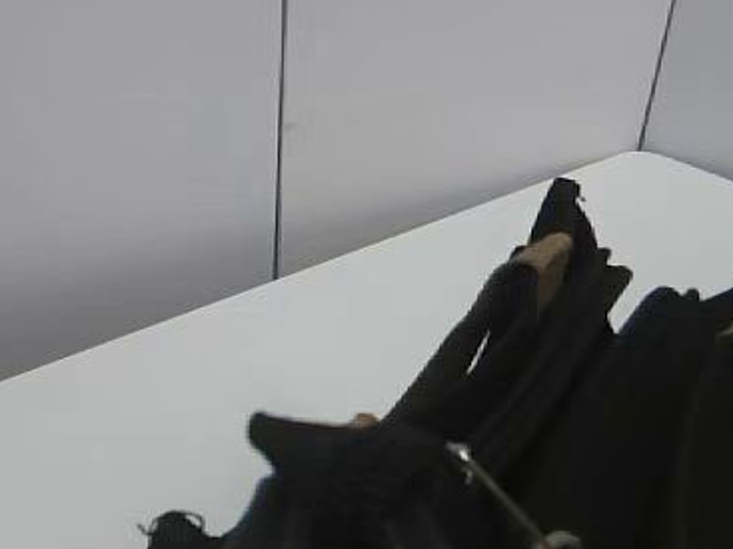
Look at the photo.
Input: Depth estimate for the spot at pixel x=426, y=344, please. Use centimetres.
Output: 55.1 centimetres
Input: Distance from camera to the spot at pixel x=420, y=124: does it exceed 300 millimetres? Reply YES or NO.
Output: YES
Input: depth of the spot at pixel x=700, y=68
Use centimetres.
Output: 81.7 centimetres
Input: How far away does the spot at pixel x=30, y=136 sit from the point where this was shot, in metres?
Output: 0.502 metres
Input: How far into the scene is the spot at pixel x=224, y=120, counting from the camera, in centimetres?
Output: 57.7 centimetres
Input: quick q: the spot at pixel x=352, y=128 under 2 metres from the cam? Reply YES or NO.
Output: YES
